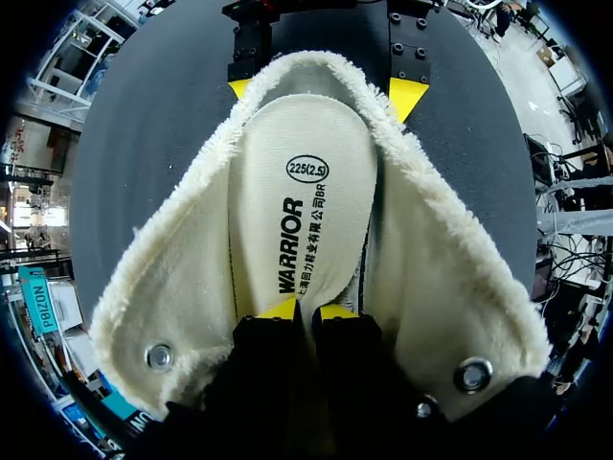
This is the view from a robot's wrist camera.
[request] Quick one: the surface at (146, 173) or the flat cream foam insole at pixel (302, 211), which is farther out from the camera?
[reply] surface at (146, 173)
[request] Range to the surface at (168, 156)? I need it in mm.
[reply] 128
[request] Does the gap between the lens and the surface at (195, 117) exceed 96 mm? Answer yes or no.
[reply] yes
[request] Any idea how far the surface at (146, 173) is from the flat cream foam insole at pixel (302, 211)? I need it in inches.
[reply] 6.1
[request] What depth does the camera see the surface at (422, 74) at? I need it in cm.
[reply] 6.9
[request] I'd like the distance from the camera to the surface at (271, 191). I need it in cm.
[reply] 8.0
